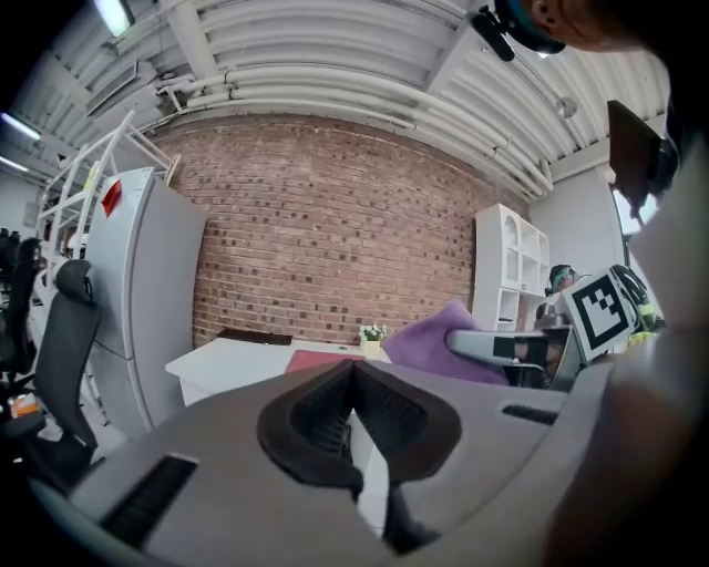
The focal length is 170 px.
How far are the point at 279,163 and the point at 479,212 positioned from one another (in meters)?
1.708

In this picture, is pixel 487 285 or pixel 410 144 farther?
pixel 410 144

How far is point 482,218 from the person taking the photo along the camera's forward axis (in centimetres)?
119.6

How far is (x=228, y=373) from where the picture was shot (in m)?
0.508

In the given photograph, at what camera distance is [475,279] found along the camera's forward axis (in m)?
1.239

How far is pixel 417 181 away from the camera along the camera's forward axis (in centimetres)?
122.8

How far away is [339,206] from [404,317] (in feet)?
3.033

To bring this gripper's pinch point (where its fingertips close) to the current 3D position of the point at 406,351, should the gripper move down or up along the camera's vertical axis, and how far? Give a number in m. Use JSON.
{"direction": "down", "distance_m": 0.034}

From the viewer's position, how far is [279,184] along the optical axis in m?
1.033

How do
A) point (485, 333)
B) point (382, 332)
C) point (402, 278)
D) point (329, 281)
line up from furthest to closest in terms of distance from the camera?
point (402, 278) > point (329, 281) > point (382, 332) > point (485, 333)

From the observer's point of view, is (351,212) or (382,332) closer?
(382,332)

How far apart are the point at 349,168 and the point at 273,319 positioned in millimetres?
1213

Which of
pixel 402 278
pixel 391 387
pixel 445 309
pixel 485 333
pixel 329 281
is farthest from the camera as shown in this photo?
pixel 402 278

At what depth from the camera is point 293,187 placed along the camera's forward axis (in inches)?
41.39

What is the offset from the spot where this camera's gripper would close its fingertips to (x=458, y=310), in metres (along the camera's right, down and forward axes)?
(0.115, -0.018, 0.065)

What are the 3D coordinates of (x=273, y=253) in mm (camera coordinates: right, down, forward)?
(-521, -181, 1028)

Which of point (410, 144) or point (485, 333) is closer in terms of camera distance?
point (485, 333)

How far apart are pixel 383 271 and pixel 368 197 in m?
0.557

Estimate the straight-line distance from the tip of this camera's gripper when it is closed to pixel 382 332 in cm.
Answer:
95.8

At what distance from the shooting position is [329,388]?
0.079m

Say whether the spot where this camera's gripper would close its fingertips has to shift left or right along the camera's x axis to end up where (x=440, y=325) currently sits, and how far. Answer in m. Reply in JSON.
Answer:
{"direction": "right", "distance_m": 0.094}

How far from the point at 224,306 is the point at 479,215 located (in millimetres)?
2154

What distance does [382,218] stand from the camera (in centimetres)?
116.5

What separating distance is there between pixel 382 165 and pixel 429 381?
4.874ft

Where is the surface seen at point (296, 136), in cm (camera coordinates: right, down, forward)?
(-44.8, -114.9, 105.3)

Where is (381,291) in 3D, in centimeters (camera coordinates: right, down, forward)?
(20.2, 7.9, 115.4)

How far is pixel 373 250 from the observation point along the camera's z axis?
1.149 m
